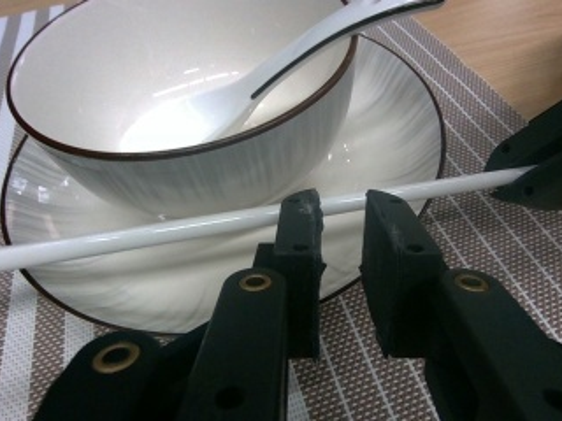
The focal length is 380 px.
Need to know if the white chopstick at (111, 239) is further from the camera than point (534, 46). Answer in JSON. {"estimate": false}
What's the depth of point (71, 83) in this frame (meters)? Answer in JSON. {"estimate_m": 0.14}
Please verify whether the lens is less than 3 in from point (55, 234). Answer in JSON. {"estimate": false}
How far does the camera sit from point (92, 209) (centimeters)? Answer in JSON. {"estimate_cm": 17}
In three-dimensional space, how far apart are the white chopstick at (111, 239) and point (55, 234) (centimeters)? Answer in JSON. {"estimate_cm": 7}
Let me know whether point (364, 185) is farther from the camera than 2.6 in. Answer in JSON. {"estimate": true}
